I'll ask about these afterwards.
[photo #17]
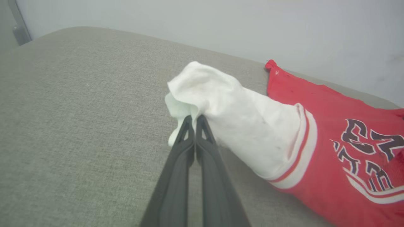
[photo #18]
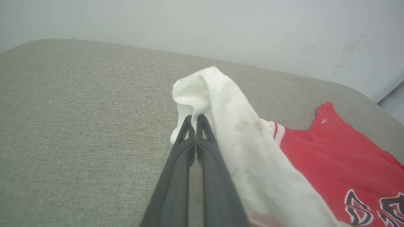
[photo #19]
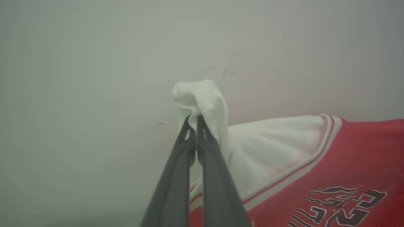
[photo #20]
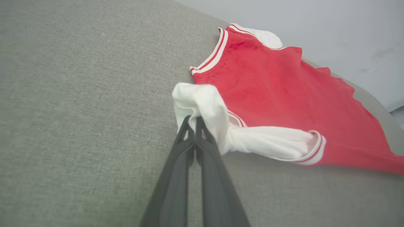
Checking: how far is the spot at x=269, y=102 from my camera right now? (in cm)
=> 22.3 centimetres
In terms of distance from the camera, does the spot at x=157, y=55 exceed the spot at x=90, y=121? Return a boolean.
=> true
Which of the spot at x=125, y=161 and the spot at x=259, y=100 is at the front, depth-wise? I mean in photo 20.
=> the spot at x=125, y=161
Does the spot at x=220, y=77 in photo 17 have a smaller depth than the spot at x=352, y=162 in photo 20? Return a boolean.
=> true
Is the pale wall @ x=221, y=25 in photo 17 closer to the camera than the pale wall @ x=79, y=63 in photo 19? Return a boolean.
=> false
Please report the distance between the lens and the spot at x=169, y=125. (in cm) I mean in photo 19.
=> 27.6 centimetres
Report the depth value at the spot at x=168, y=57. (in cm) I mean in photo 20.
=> 21.1 centimetres
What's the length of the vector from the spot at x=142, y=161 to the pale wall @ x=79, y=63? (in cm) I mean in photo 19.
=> 20.4 centimetres
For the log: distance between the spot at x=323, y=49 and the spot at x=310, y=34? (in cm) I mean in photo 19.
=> 3.5 centimetres
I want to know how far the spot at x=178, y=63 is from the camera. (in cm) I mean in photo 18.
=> 36.5 centimetres
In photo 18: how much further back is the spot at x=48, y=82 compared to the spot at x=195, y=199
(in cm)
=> 7.2 centimetres
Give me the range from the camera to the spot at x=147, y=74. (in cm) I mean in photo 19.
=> 24.2 centimetres
